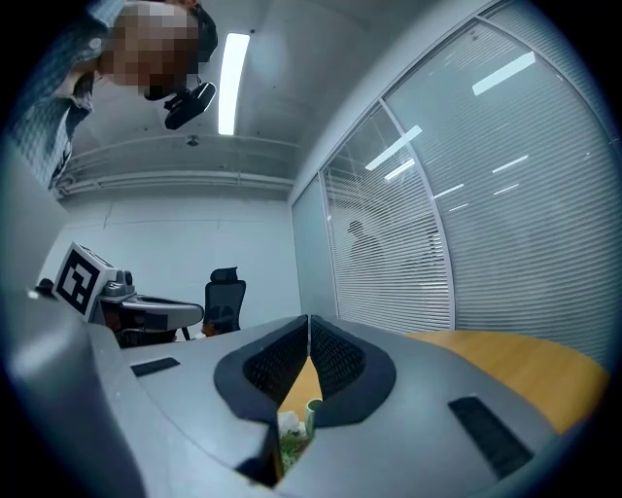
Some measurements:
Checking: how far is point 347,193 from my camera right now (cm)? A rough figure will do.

Around 134 cm

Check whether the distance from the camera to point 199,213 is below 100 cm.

Nope

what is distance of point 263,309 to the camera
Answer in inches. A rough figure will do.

Around 89 in

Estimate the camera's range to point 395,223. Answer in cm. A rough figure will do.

Around 91 cm

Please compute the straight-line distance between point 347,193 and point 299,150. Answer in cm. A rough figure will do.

Around 162 cm

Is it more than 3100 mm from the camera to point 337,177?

Nope

